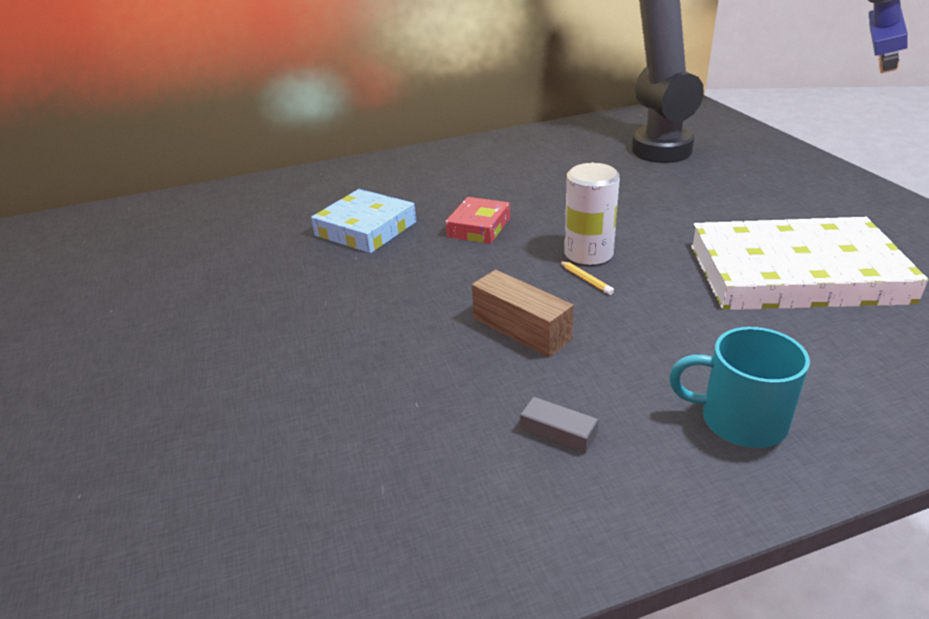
camera to the box at (478, 220) distance pls
In m, please.
0.975
If I drew a straight line from the block at (523, 312) to the box at (478, 220), how long would it be, in m?
0.265
between the block at (523, 312) and the pencil at (588, 278) which is further from camera
pencil
checking depth order, the can at (590, 213) or the surface at (790, 349) nearer the camera?
surface at (790, 349)
please estimate depth for the surface at (827, 296)
In m, please.
0.792
How far is the can at (590, 213) to the pencil at (588, 278), in m?
0.082
